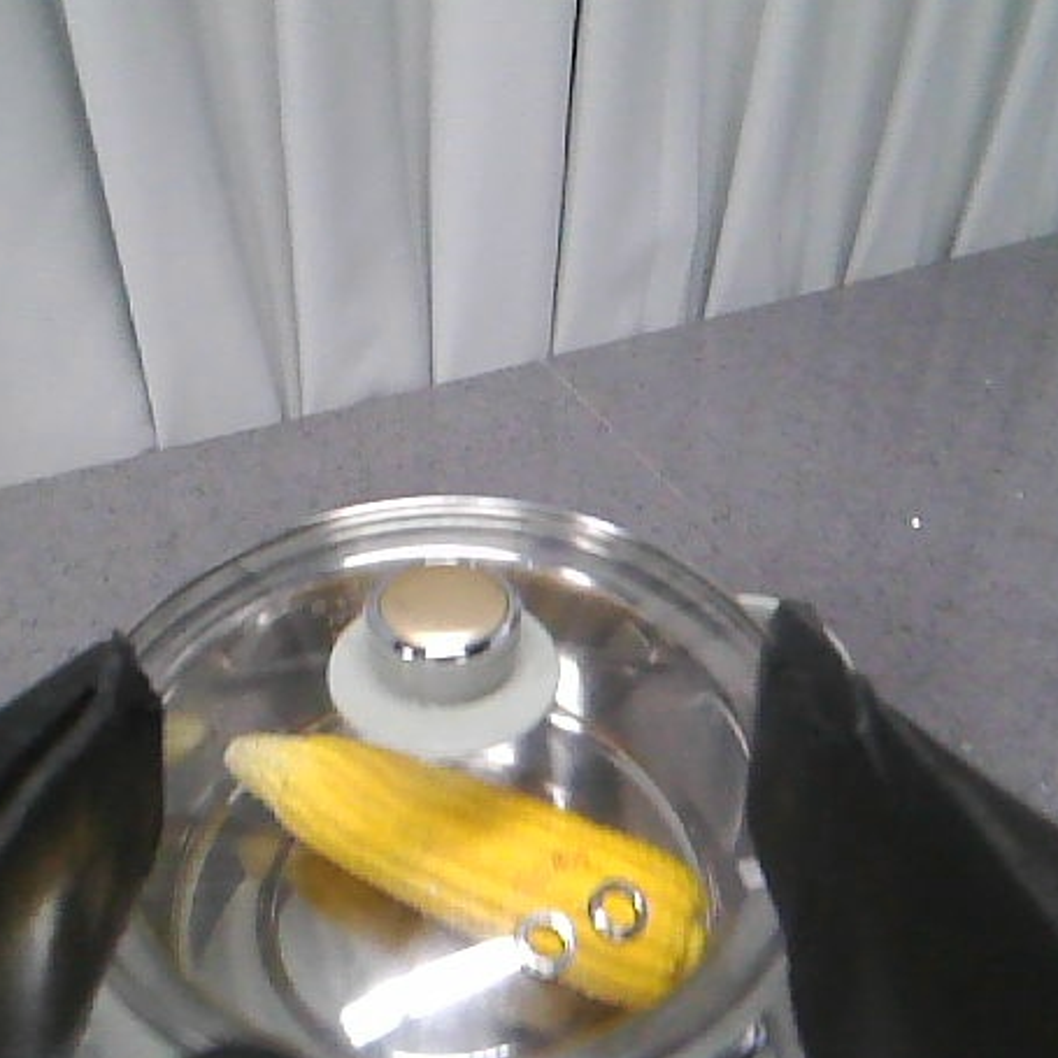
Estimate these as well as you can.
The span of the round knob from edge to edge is 4.1 cm.
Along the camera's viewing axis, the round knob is 31.7 cm out.
